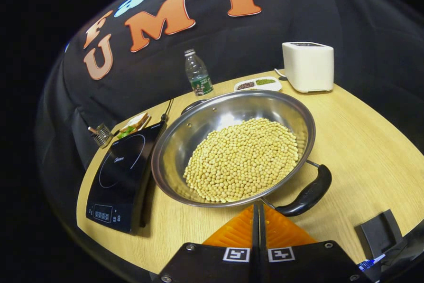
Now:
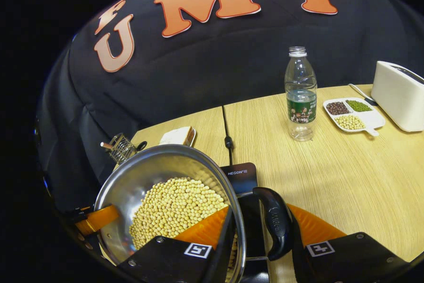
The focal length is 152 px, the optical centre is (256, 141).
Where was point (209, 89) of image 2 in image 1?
[164, 87]
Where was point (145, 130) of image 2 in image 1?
[120, 124]
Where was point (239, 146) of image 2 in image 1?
[168, 119]
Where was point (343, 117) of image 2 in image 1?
[242, 91]
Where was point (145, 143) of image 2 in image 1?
[118, 131]
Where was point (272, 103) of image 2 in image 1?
hidden
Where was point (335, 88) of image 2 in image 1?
[258, 74]
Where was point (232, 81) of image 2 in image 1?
[178, 80]
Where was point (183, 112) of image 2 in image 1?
[146, 107]
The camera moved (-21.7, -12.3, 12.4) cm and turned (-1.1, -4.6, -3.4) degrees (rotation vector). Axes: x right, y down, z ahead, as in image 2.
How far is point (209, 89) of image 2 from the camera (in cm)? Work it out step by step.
In image 1: (164, 87)
Lens distortion: too large to triangulate
Depth by eye ≈ 52.5 cm
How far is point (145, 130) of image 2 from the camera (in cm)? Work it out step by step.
In image 1: (120, 124)
Lens distortion: too large to triangulate
Depth by eye ≈ 52.1 cm
